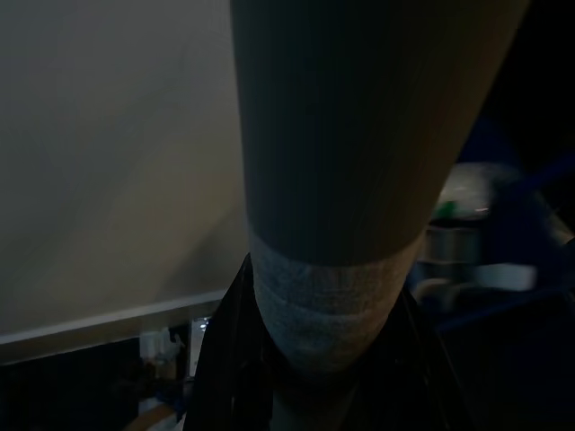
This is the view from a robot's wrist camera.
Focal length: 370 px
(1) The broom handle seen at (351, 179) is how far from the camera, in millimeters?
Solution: Close to 48 millimeters.
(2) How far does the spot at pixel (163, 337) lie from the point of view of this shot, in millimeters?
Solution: Depth: 748 millimeters.
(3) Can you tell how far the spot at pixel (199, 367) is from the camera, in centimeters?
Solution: Estimated at 6.4 centimeters.
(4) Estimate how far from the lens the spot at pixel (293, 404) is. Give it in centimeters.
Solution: The spot at pixel (293, 404) sits about 7.6 centimeters away.
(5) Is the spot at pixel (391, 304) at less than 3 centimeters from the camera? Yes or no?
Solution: No
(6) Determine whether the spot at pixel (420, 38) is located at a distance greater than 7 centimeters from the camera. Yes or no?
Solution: No
